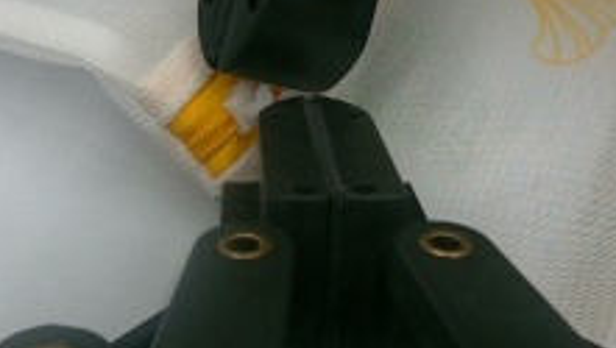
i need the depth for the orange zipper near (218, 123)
101 millimetres
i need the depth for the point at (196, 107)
102 millimetres
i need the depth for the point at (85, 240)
108 millimetres
